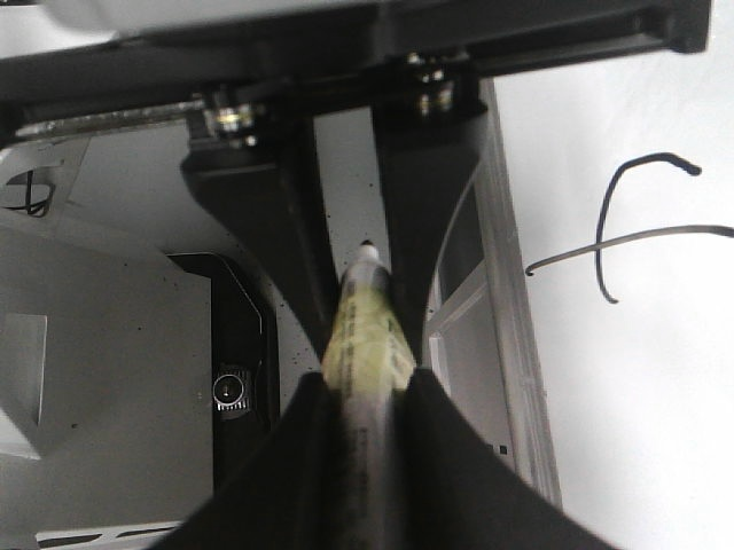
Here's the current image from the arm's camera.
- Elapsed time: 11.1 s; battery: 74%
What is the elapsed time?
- 11.1 s
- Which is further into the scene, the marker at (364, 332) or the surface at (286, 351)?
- That's the surface at (286, 351).
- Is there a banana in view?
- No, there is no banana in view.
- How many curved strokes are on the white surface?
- Two strokes
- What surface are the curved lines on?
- A smooth white board
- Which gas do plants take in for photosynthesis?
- Plants take in carbon dioxide for photosynthesis.
